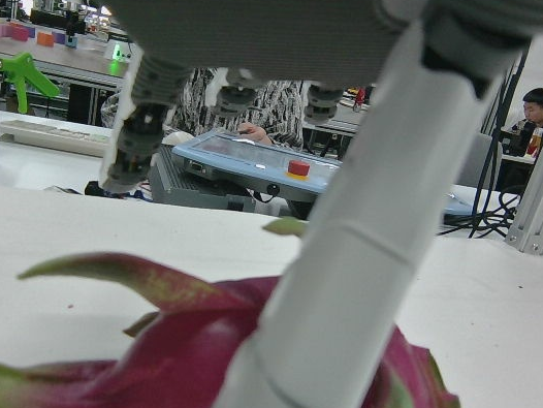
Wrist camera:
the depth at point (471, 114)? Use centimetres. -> 6.8 centimetres
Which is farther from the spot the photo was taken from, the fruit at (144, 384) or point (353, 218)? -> the fruit at (144, 384)
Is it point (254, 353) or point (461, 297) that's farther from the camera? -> point (461, 297)
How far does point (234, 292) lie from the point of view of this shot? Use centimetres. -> 14.0 centimetres
